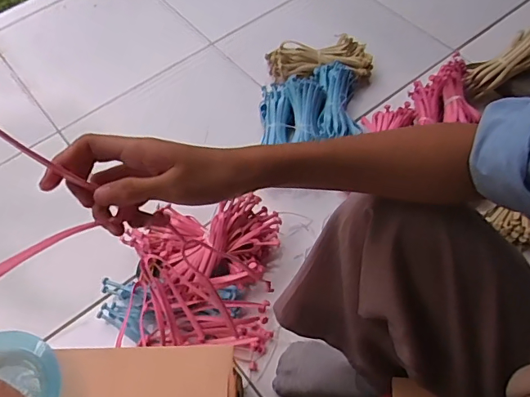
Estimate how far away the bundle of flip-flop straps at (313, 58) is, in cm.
102.0
